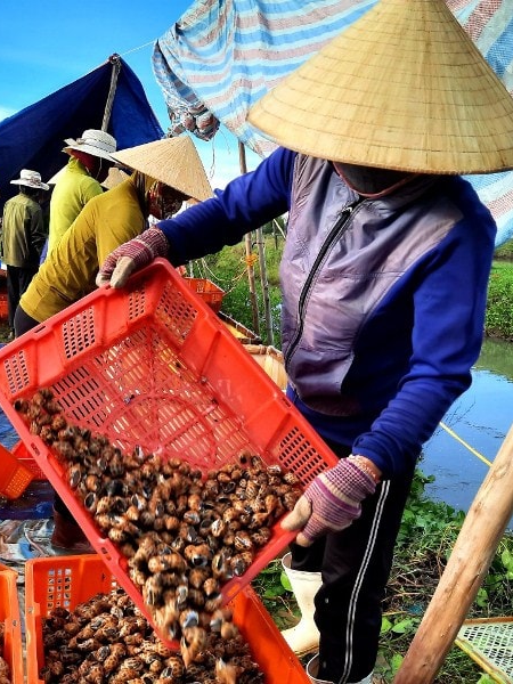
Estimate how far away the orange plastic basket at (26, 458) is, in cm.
377.4
